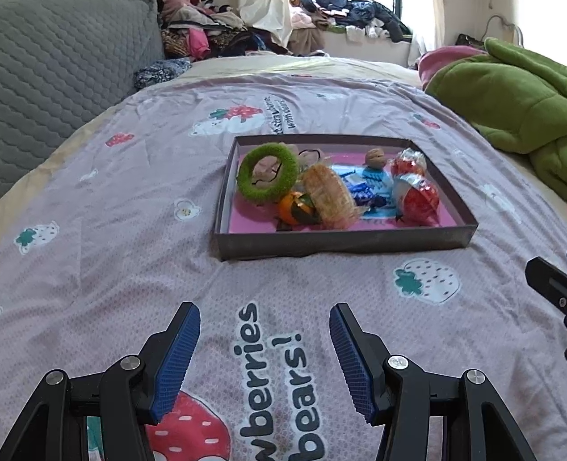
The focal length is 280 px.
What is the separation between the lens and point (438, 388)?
2.59 inches

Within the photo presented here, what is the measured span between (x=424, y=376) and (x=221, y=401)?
149 millimetres

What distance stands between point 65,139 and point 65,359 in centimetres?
74.8

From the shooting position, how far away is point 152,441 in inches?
5.09

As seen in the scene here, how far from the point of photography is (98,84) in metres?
0.758

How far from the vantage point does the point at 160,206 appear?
323mm

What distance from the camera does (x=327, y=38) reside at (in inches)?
87.87

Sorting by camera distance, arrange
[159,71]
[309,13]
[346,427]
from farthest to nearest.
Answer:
[309,13] > [159,71] > [346,427]

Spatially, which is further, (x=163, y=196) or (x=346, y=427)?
(x=163, y=196)

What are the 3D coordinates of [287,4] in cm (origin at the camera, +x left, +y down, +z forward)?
(-7.6, -201.2, 184.7)

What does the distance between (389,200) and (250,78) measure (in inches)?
26.57

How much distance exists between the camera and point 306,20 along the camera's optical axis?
6.695 feet

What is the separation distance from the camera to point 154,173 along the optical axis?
0.387 meters

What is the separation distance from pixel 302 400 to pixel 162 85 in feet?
3.843

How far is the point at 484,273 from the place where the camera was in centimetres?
25.0

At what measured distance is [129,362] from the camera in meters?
0.069

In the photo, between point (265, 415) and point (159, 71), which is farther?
point (159, 71)

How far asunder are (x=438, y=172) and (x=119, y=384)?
425mm

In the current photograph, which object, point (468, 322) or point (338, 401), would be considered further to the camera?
point (468, 322)

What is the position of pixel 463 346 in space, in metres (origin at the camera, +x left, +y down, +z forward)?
(-0.155, 0.097, 0.183)

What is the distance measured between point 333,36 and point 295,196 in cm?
273.9

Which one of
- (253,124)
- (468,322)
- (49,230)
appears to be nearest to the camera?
(468,322)

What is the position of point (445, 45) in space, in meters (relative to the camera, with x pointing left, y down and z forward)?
(-1.779, -1.994, 2.096)
